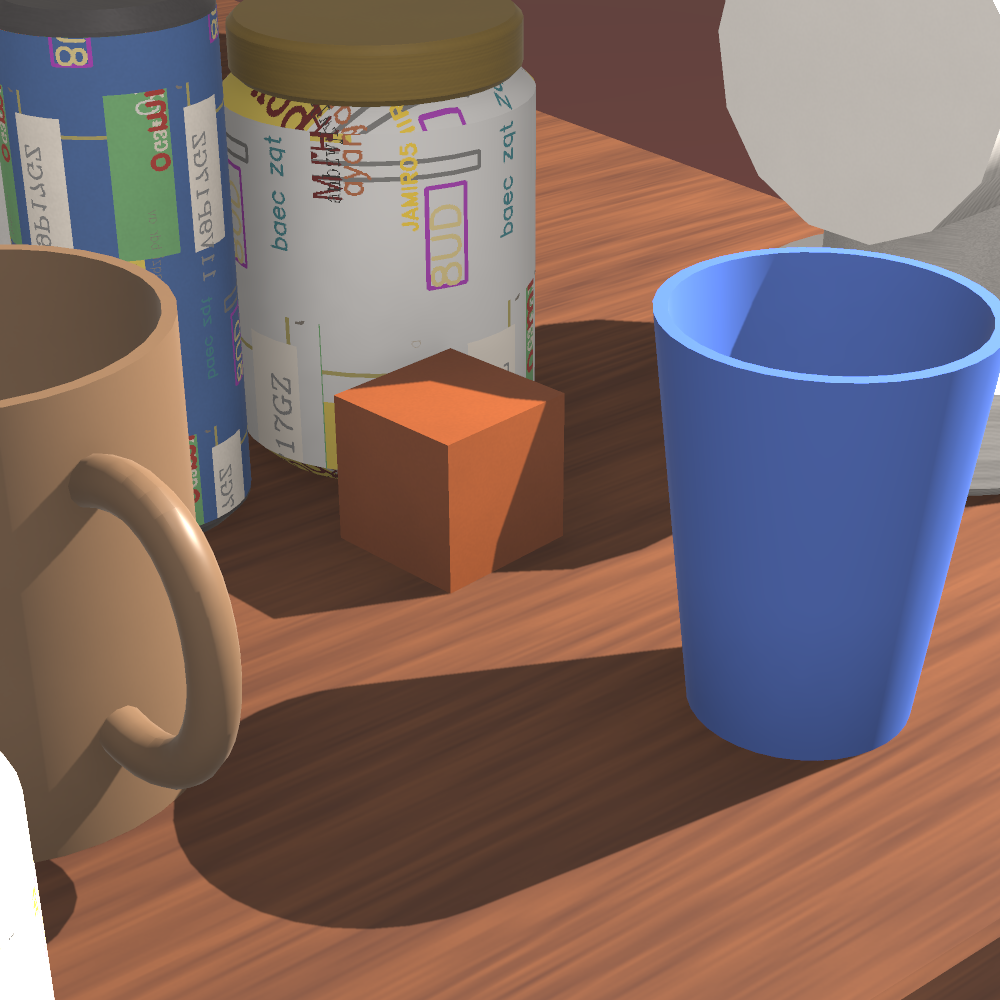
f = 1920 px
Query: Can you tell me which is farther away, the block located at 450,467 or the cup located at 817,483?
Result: the block
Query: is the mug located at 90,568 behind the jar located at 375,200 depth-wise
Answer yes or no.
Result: no
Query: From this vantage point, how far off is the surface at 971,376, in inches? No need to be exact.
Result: 14 inches
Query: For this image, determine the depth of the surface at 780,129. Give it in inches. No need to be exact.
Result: 20 inches
